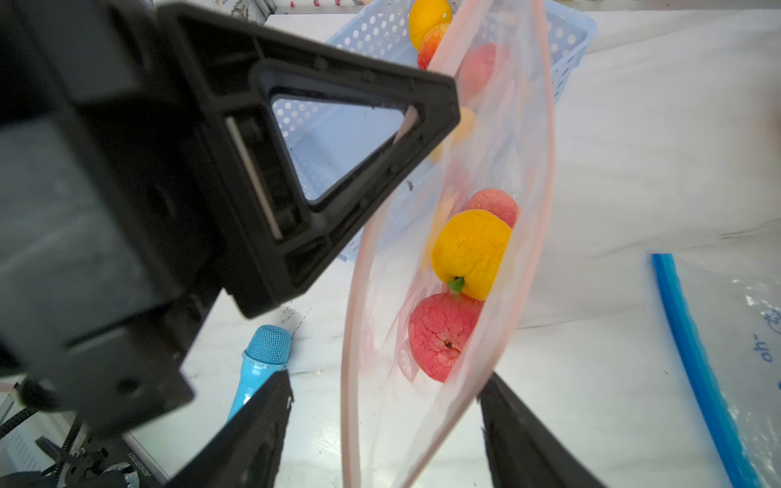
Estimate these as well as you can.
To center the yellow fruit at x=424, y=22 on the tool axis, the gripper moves 2 inches right and 6 inches up.
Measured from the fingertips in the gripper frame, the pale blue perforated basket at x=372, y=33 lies 1 inch left, 6 inches up and 16 inches forward.
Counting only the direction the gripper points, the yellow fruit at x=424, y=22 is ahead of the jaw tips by 15 inches.
